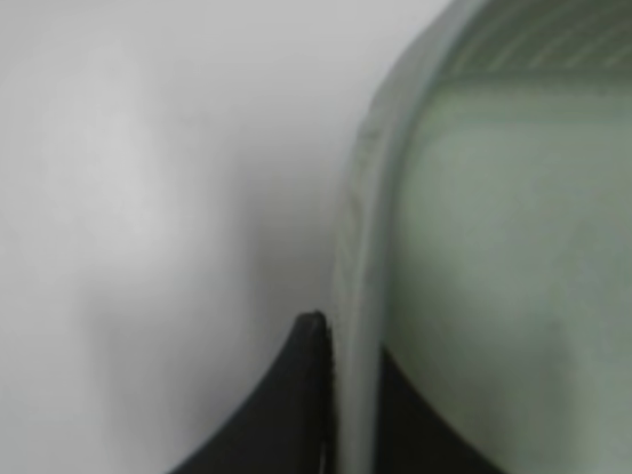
Question: Please report the distance between the lens and the point at (413,197). Answer in millimetres. No need to be exact.
Answer: Approximately 184 mm.

Question: Would you say the point at (37,243) lies more than 290 mm from where the camera is? True or false?
Answer: False.

Question: Quick one: depth of the point at (325,59) (millimetres)? No need to be exact.
Answer: Approximately 198 mm.

Question: Could you tell me how far apart the point at (96,167) and the point at (615,89) really are (millimetres)? No need to be exact.
Answer: Approximately 177 mm.

Question: So how far away from us is the point at (615,89) in this picture (millimetres)? No need to be exact.
Answer: Approximately 189 mm.

Question: What's the depth of the point at (526,157) in this frame (millimetres)? No need to be exact.
Answer: Approximately 187 mm.

